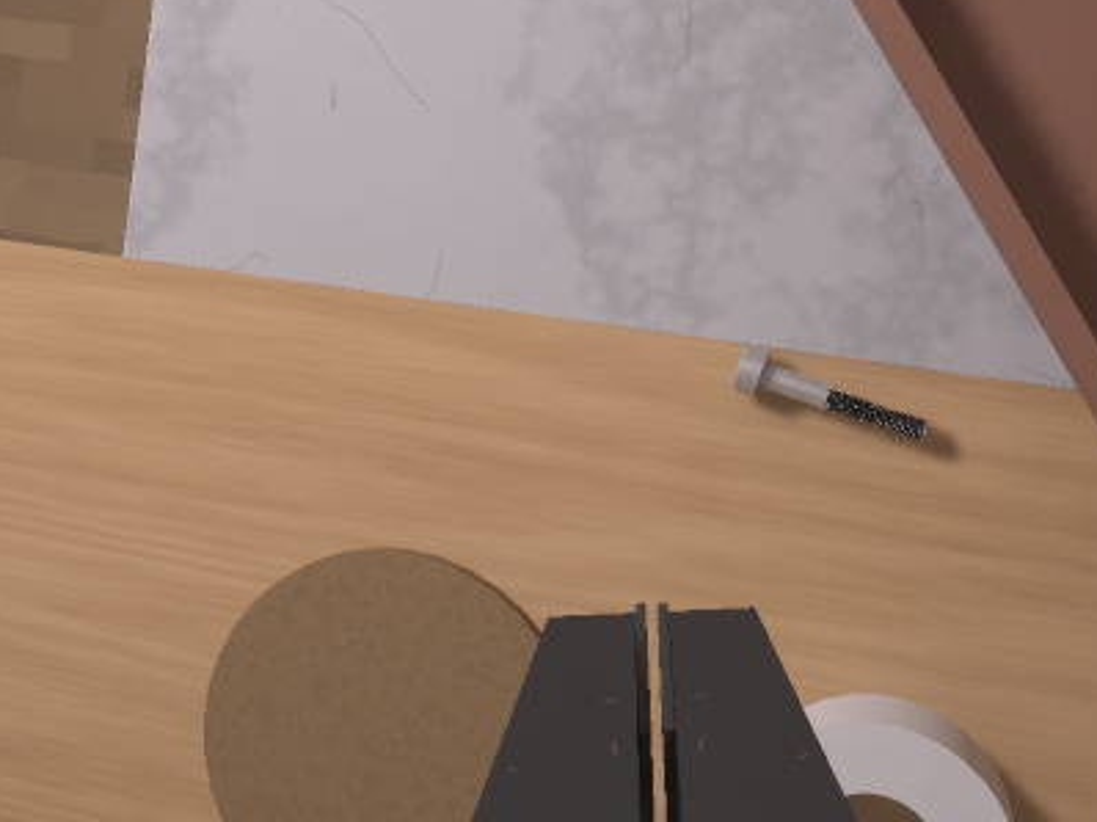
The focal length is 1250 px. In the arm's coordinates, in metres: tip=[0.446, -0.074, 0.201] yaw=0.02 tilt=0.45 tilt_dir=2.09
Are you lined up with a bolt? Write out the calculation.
Bolt: at (817, 393)
Going straight down, the gripper lands at: (822, 423)
Gap right in the picture ≈ 0.000 m
Gap up in the picture ≈ 0.008 m
Picture right, in the arm's axes = (cos(yaw), sin(yaw)) = (cos(0.02), sin(0.02)) = (1.000, 0.020)
Picture up, in the arm's axes = (-sin(yaw), cos(yaw)) = (-0.020, 1.000)
Move = gap right × picture right + gap up × picture up = 0.000 × (1.000, 0.020) + 0.008 × (-0.020, 1.000) = (0.000, 0.008) m
New position = tip + move = (0.446, -0.074) + (0.000, 0.008) = (0.446, -0.066) m
Length of the move = √(0.000² + 0.008²) = 0.008 m
Lined up (within 0.02 m)? 0.008 < 0.02, so yes
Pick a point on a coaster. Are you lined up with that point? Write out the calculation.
Coaster: at (365, 693)
Going straight down, the gripper lands at: (822, 423)
Gap right in the picture ≈ -0.116 m
Gap up in the picture ≈ -0.067 m
Picture right, in the arm's axes = (cos(yaw), sin(yaw)) = (cos(0.02), sin(0.02)) = (1.000, 0.020)
Picture up, in the arm's axes = (-sin(yaw), cos(yaw)) = (-0.020, 1.000)
Move = gap right × picture right + gap up × picture up = -0.116 × (1.000, 0.020) + (-0.067) × (-0.020, 1.000) = (-0.115, -0.069) m
New position = tip + move = (0.446, -0.074) + (-0.115, -0.069) = (0.331, -0.143) m
Length of the move = √((-0.115)² + (-0.069)²) = 0.134 m
Lined up (within 0.02 m)? 0.134 ≥ 0.02, so no
